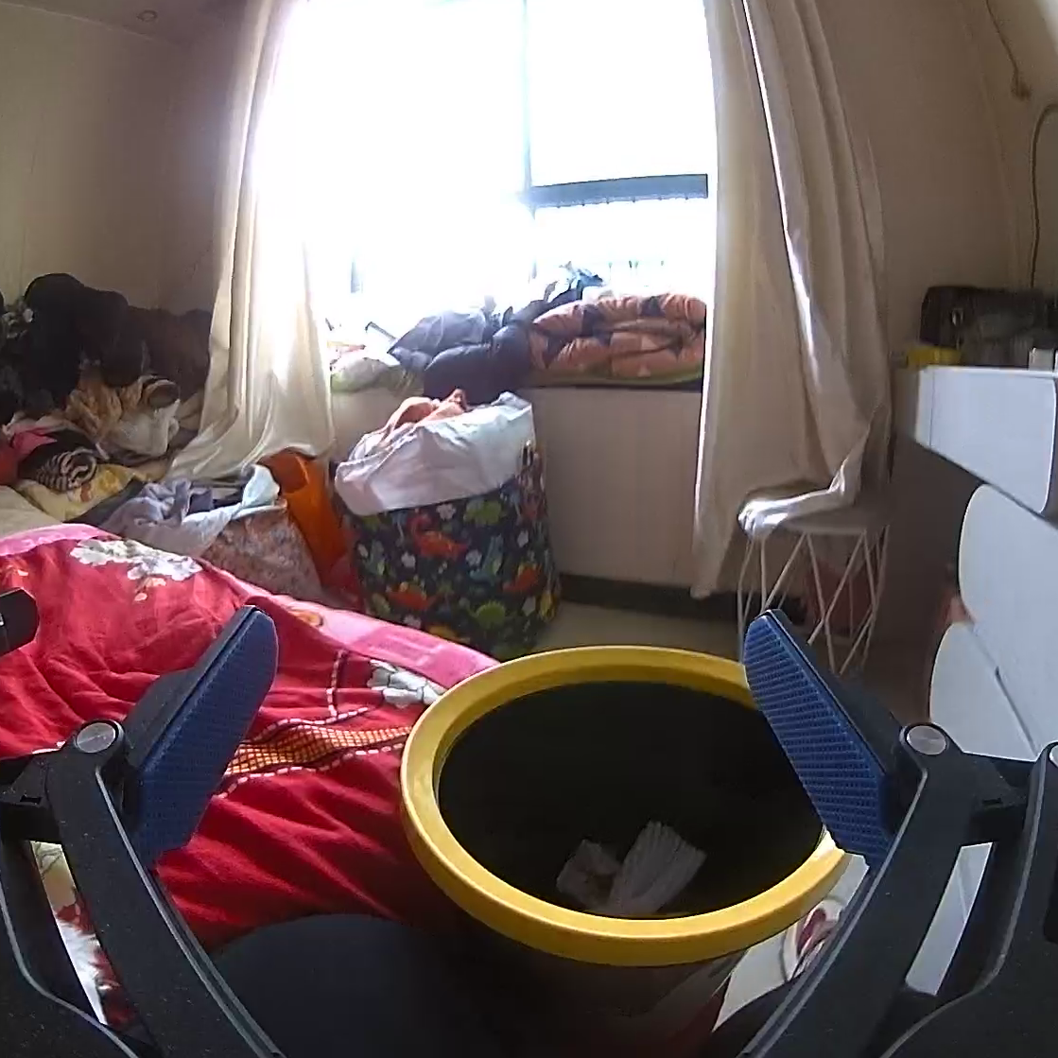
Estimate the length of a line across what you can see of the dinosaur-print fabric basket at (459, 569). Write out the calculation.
Physical size ≈ 50.8 cm
Opposite edges: (364, 599), (550, 545)
Size in pixels = √((550 − 364)² + (599 − 545)²) = 194 px
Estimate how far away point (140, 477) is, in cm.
161.3
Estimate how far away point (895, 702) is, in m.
1.015
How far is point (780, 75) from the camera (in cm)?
103.1
